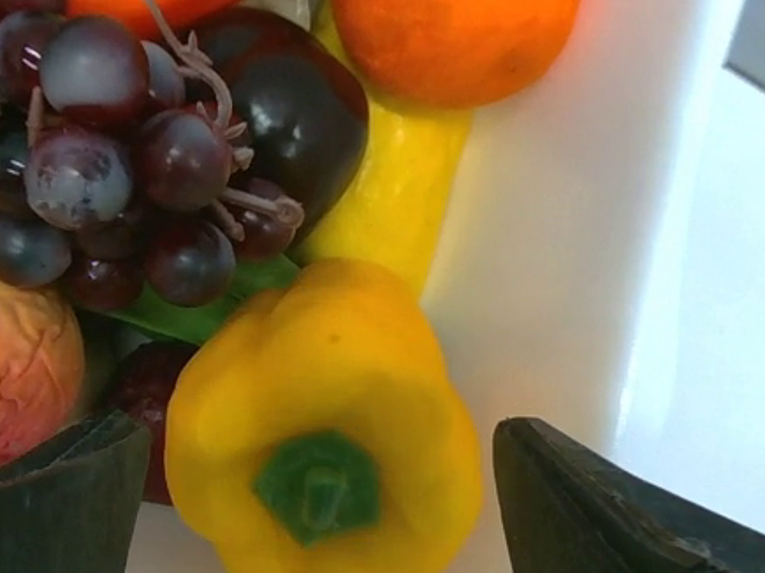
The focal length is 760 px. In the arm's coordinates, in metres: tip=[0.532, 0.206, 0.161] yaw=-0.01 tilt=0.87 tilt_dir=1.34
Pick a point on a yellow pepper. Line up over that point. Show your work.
Yellow pepper: pixel (320, 385)
Where the gripper would land: (305, 413)
Gap right in the image ≈ 0.003 m
Gap up in the image ≈ 0.006 m
Image right, in the arm's axes = (cos(yaw), sin(yaw)) = (cos(-0.01), sin(-0.01)) = (1.000, -0.010)
Image up, in the arm's axes = (-sin(yaw), cos(yaw)) = (0.010, 1.000)
Move = gap right · image right + gap up · image up = 0.003 · (1.000, -0.010) + 0.006 · (0.010, 1.000) = (0.003, 0.006) m
Target = tip + move = (0.532, 0.206) + (0.003, 0.006) = (0.535, 0.212) m
Distance to move = √(0.003² + 0.006²) = 0.007 m
Lined up before the move (within 0.02 m)? 0.007 < 0.02, so yes
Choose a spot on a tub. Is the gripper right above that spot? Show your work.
Tub: pixel (646, 208)
Where the gripper would land: (305, 413)
Gap right in the image ≈ 0.077 m
Gap up in the image ≈ 0.046 m
Image right, in the arm's axes = (cos(yaw), sin(yaw)) = (cos(-0.01), sin(-0.01)) = (1.000, -0.010)
Image up, in the arm's axes = (-sin(yaw), cos(yaw)) = (0.010, 1.000)
Move = gap right · image right + gap up · image up = 0.077 · (1.000, -0.010) + 0.046 · (0.010, 1.000) = (0.077, 0.045) m
Target = tip + move = (0.532, 0.206) + (0.077, 0.045) = (0.609, 0.251) m
Distance to move = √(0.077² + 0.045²) = 0.089 m
Lined up (within 0.02 m)? 0.089 ≥ 0.02, so no
